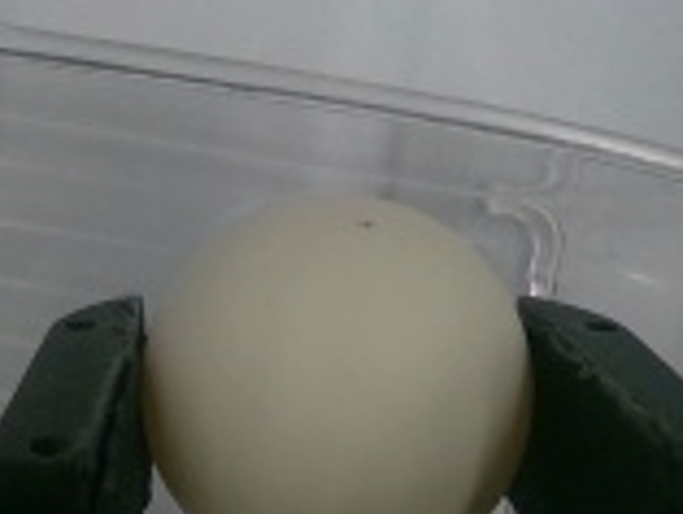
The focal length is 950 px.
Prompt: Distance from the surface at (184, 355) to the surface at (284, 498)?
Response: 1.5 centimetres

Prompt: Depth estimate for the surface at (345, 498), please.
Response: 7.6 centimetres

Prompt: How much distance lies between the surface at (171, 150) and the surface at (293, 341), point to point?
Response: 10.1 centimetres

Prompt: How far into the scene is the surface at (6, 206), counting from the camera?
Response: 16.8 centimetres

